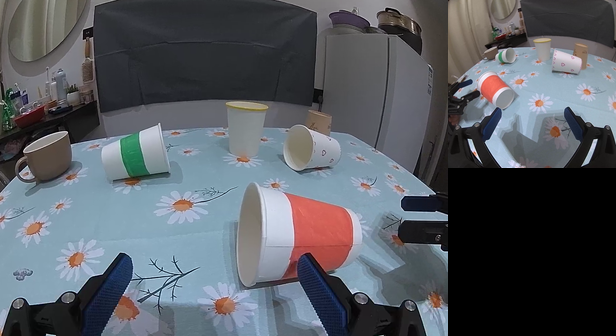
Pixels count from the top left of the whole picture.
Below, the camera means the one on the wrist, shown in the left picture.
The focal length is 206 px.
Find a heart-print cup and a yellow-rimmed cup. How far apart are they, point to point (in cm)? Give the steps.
Heart-print cup: at (310, 151), depth ≈ 27.6 cm
Yellow-rimmed cup: at (246, 129), depth ≈ 31.8 cm
Gap across the image ≈ 10.1 cm
Depth gap = 31.8 − 27.6 = 4.2 cm
Straight-line distance = √(gap across the image² + depth gap²) = √(10.1² + 4.2²) = 10.9 cm
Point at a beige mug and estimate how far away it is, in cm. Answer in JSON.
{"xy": [48, 155], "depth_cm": 25.6}
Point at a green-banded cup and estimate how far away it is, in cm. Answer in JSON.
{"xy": [136, 157], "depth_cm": 25.0}
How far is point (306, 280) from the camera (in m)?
0.097
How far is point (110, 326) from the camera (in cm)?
11.2
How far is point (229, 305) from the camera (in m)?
0.134
